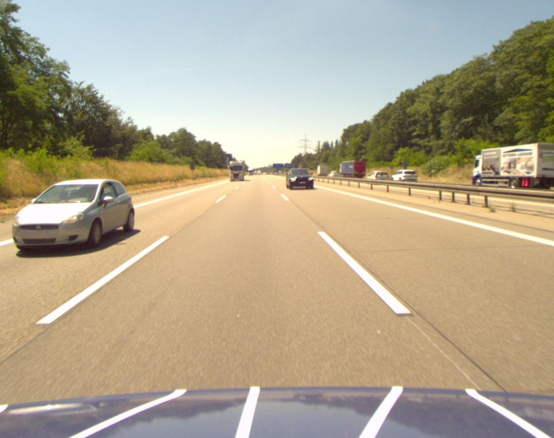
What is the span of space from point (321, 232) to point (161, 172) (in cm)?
4196

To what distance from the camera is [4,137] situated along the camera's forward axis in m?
38.1

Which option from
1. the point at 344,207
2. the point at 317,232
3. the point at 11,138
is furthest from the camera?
the point at 11,138

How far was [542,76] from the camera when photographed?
60.7m

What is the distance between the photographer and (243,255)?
27.7ft

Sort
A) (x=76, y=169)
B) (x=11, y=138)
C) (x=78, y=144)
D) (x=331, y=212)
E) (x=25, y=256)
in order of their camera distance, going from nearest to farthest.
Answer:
(x=25, y=256) < (x=331, y=212) < (x=76, y=169) < (x=11, y=138) < (x=78, y=144)

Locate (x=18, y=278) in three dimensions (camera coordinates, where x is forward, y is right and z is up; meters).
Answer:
(6.98, -4.37, -0.98)

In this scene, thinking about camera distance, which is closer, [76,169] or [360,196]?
[360,196]

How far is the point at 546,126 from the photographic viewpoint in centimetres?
6598

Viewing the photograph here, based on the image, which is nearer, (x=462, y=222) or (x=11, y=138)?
(x=462, y=222)

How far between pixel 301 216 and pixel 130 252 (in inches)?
290

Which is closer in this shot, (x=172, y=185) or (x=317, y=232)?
(x=317, y=232)

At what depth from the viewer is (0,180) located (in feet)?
62.7

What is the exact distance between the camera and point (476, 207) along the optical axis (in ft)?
55.9

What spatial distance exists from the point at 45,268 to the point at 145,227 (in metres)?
5.54

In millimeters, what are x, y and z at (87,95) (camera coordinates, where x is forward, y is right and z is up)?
(72800, -34792, 22462)

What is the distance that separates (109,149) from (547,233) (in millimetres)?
76560

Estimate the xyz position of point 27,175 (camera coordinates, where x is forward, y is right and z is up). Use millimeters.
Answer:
(22982, -14232, 2457)

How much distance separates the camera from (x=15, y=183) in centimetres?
2078

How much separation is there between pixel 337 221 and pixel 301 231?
2.47m

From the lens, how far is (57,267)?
7.77 m

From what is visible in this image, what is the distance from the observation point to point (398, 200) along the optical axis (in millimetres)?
20695

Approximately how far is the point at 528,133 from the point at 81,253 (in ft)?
230
